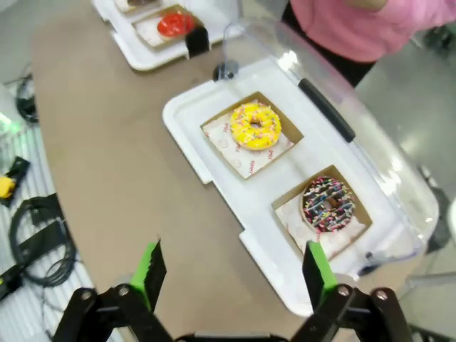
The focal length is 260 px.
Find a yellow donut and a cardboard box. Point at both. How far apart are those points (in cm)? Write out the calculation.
Yellow donut: at (263, 137), depth ≈ 44.1 cm
Cardboard box: at (236, 156), depth ≈ 45.8 cm
Offset in the image plane ≈ 5.7 cm
Depth offset = 45.8 - 44.1 = 1.7 cm
Distance = sqrt(offset in the image plane^2 + depth offset^2) = sqrt(5.7^2 + 1.7^2) = 5.9 cm
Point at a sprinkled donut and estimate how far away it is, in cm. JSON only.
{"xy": [326, 199], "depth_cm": 40.6}
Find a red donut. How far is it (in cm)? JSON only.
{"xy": [176, 24], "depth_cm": 53.9}
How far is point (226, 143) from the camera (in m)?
0.466
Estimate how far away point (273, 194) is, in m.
0.437
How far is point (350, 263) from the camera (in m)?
0.376
